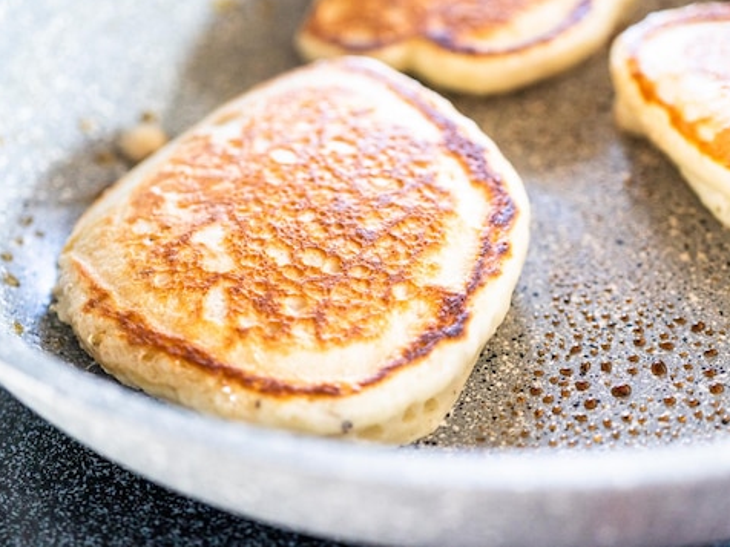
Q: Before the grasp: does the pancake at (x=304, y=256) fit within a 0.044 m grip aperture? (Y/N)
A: N
